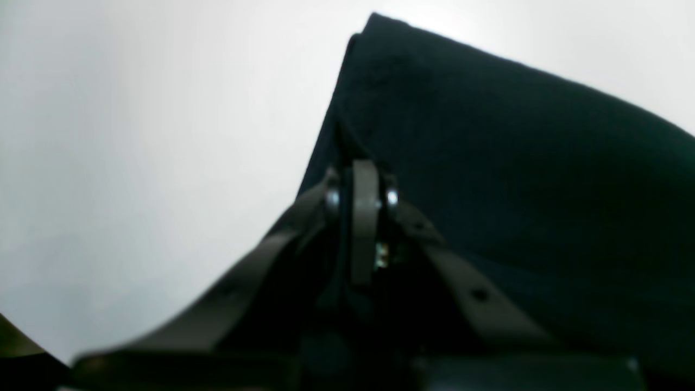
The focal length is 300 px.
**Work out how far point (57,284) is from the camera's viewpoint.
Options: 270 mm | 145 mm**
145 mm

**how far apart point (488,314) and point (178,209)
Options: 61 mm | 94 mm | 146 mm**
146 mm

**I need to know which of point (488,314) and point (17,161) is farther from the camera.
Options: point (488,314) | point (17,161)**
point (17,161)

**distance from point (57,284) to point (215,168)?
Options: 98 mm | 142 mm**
98 mm

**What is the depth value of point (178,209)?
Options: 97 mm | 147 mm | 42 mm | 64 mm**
147 mm

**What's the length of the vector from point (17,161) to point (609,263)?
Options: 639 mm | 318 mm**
318 mm

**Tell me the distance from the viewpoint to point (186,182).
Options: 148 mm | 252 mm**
148 mm

